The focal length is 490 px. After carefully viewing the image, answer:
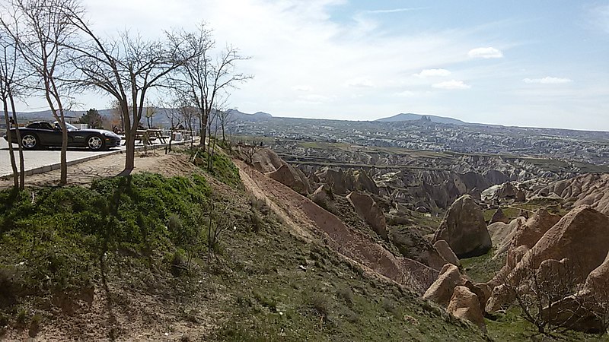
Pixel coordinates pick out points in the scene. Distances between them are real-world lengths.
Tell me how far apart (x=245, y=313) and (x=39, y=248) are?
4.22 m

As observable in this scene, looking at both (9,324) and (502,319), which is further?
(502,319)

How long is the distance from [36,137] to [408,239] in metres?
23.7

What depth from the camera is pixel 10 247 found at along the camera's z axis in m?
9.01

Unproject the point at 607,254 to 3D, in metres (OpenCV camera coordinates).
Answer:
(15.14, 4.21, 24.42)

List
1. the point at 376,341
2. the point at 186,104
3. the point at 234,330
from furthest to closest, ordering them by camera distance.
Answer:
the point at 186,104 → the point at 376,341 → the point at 234,330

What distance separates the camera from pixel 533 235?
3181 centimetres

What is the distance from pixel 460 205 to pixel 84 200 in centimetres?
4310

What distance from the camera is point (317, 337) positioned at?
10.5 m

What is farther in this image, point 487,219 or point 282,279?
point 487,219

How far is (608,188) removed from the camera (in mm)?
72375

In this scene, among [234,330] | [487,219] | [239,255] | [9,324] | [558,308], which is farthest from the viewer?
[487,219]

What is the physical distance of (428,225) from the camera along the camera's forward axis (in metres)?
65.4

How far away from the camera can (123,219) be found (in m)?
11.9

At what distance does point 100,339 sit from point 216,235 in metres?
6.19

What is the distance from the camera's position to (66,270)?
9.05 metres

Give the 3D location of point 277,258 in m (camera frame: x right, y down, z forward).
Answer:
(-0.87, 2.81, 15.76)

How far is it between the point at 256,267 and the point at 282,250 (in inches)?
122

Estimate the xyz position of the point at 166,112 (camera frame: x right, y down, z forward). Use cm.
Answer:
(-1480, -624, 5228)

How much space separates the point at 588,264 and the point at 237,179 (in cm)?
1876

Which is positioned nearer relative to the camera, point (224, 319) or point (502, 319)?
point (224, 319)

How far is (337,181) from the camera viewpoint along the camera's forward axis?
221 feet

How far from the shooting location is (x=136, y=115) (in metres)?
16.7
